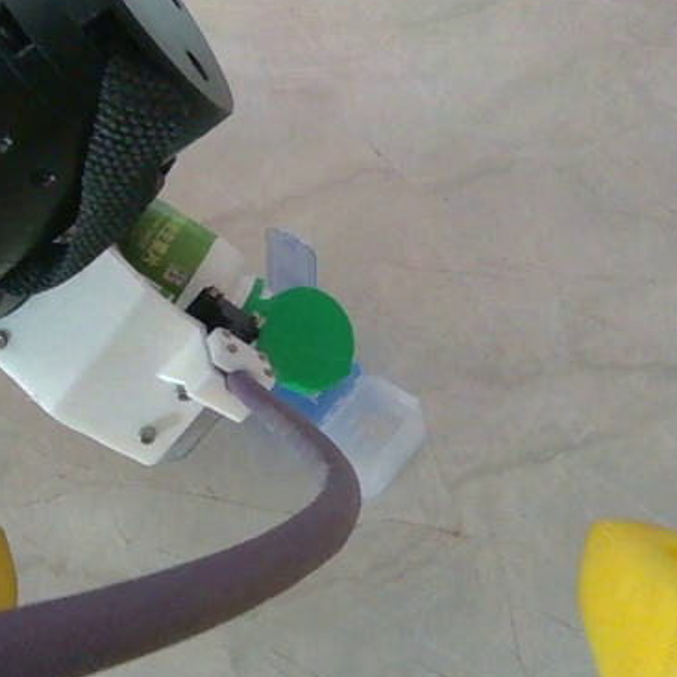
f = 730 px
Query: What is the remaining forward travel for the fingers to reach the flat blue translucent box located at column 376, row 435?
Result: In the pointing direction, the distance still to close between the jaws and the flat blue translucent box located at column 376, row 435 is 16.2 cm.
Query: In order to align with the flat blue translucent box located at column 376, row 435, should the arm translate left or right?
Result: Compared with the jaws, the flat blue translucent box located at column 376, row 435 is off to the right.
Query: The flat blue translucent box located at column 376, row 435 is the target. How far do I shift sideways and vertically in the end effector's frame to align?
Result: In the gripper's frame, pointing the fingers straight at the flat blue translucent box located at column 376, row 435 calls for a shift of 3.5 cm right and 10.4 cm down.
